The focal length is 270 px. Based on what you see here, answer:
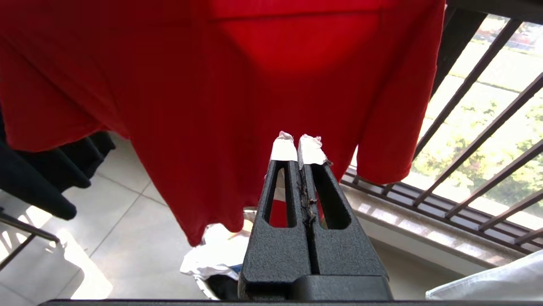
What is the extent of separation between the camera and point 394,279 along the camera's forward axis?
3.759ft

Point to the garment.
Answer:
(212, 85)
